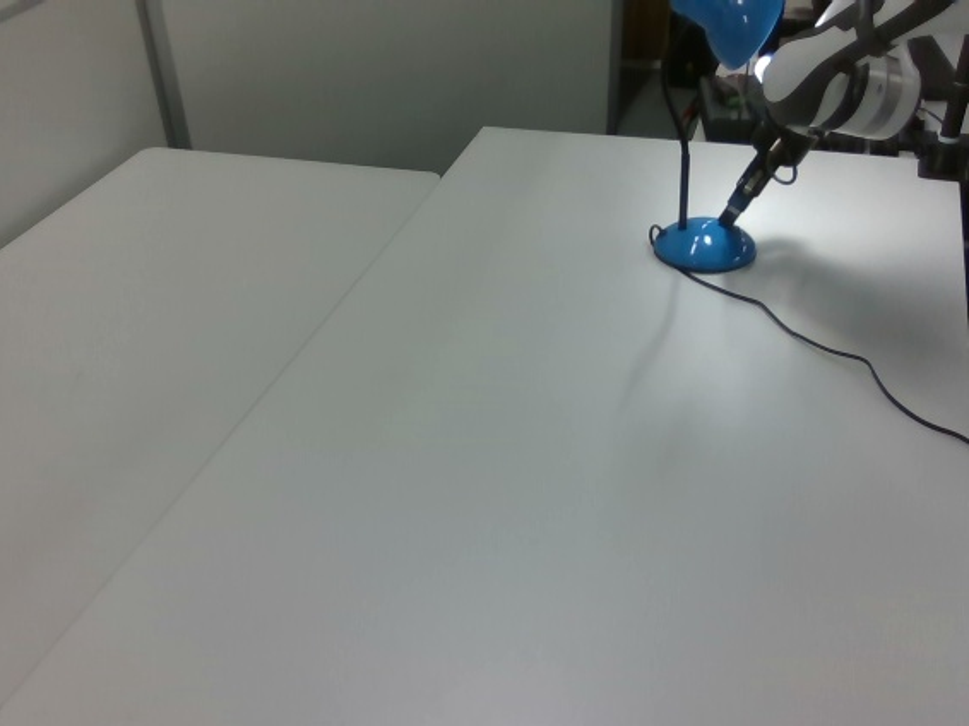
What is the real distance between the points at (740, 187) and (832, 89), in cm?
23.9
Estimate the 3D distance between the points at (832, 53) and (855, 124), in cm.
10.7
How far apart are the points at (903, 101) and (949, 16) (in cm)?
16.5
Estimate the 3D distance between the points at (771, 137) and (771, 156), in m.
0.025
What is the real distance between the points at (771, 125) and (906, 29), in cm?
28.9
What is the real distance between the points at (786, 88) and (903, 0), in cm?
15.0
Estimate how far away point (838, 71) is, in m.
1.107
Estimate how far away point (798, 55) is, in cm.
113.9
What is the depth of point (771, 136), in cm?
132.7
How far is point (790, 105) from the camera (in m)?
1.157
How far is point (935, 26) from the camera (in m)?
1.023
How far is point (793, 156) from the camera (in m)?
1.336
